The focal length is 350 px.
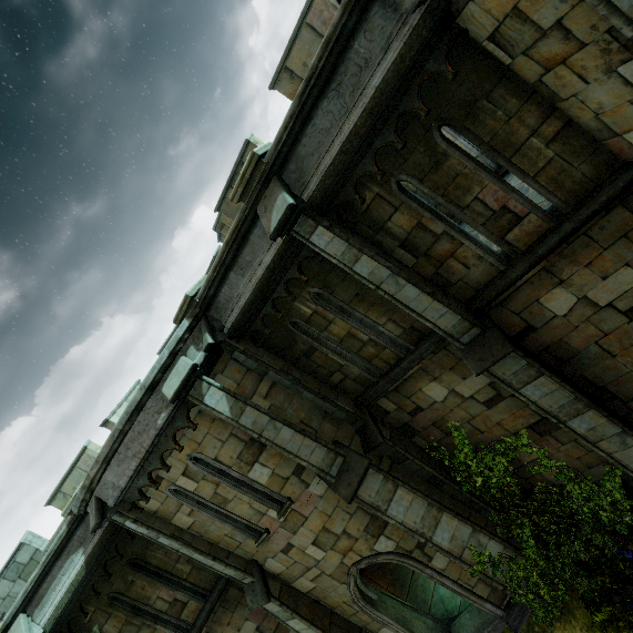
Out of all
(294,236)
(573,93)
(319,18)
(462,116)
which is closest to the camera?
(573,93)

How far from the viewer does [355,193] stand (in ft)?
19.4

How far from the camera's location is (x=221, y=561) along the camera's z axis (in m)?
8.85

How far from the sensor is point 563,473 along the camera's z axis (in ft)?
27.1

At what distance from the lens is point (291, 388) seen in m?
8.49

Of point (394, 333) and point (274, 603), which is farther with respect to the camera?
point (274, 603)

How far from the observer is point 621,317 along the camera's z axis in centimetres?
623

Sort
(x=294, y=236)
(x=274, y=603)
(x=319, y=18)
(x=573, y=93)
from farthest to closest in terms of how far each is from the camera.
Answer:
(x=274, y=603) → (x=319, y=18) → (x=294, y=236) → (x=573, y=93)

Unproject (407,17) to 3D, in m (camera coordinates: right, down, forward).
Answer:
(1.16, -3.85, 4.43)

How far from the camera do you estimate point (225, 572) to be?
9199 mm

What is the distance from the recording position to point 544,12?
3.78 m

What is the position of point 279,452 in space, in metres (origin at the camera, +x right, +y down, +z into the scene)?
(-0.86, 3.13, 8.31)

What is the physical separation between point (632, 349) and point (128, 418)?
31.7ft

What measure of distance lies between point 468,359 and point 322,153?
4.57m

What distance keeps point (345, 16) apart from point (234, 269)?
4539 mm

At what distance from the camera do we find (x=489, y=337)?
21.4 ft

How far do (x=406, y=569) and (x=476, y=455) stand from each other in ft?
22.2

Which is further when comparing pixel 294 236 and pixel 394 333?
pixel 394 333

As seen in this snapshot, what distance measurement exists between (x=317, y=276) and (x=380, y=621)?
346 inches

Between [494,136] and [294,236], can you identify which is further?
[294,236]

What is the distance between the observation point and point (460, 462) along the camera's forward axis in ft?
29.8

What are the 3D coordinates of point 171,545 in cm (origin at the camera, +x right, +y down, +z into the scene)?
(-359, 564, 889)

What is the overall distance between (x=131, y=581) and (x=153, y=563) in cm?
69
